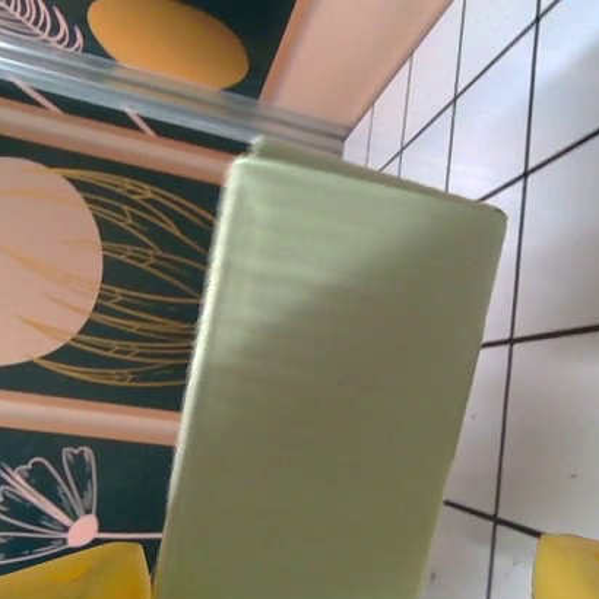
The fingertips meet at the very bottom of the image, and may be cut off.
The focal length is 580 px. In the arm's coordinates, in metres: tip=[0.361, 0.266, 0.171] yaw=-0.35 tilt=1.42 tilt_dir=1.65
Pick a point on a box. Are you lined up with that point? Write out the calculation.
Box: at (326, 439)
Where the gripper would land if lowered straight down: (338, 569)
Offset right in the picture ≈ 0.019 m, ignoring height (the point only appears left of the landing spot because of the viewpoint)
Offset up in the picture ≈ 0.012 m
Picture right, in the arm's axes = (cos(yaw), sin(yaw)) = (cos(-0.35), sin(-0.35)) = (0.939, -0.343)
Picture up, in the arm's axes = (-sin(yaw), cos(yaw)) = (0.343, 0.939)
Move = offset right × picture right + offset up × picture up = 0.019 × (0.939, -0.343) + 0.012 × (0.343, 0.939) = (0.022, 0.005) m
Target = tip + move = (0.361, 0.266) + (0.022, 0.005) = (0.383, 0.271) m
Length of the move = √(0.022² + 0.005²) = 0.023 m
Lined up (within 0.02 m)? 0.023 ≥ 0.02, so no
